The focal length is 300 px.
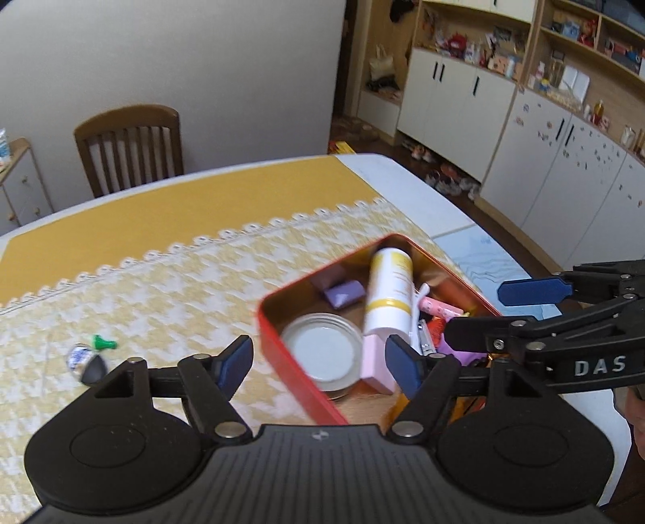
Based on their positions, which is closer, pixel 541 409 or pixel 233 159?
pixel 541 409

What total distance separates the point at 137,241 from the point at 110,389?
35.1 cm

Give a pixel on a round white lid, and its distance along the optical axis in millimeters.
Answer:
(320, 349), 253 millimeters

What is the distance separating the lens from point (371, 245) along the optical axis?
30.7 centimetres

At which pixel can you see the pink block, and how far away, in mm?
(375, 363), 237 mm

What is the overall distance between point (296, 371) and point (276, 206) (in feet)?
0.951

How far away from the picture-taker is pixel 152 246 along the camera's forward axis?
356mm

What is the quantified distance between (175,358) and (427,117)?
246.7 cm

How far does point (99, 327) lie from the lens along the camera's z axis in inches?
10.37

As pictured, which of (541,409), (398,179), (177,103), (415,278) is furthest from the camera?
(177,103)

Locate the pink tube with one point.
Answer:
(440, 308)

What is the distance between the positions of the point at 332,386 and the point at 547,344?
0.170 meters

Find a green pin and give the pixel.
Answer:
(102, 344)

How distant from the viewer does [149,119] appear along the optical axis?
0.772 metres

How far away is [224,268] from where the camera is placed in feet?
1.130

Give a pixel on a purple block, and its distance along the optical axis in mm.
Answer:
(343,292), 307 mm

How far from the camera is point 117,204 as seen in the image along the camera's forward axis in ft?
1.354

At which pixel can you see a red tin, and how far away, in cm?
(298, 387), 22.0 cm

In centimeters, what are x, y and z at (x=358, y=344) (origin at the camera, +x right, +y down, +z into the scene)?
(3.4, 6.7, 26.0)

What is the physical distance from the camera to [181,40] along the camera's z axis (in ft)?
2.389

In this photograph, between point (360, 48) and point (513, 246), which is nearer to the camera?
point (513, 246)

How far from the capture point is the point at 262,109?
3.555 feet

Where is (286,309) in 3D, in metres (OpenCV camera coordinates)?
(-0.031, 0.038, 0.274)
